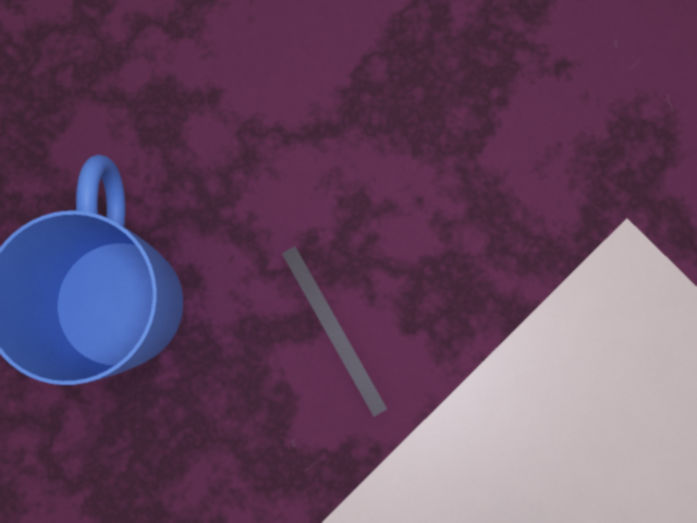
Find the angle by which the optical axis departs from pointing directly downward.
6°
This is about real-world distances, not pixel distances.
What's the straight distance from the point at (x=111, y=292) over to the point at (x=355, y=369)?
14.6 centimeters
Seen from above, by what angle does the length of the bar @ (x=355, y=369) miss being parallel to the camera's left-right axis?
60°
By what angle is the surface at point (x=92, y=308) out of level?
0°
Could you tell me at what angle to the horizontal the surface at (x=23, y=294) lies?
87°
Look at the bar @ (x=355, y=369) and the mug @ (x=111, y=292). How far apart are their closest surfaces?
6.0 centimeters
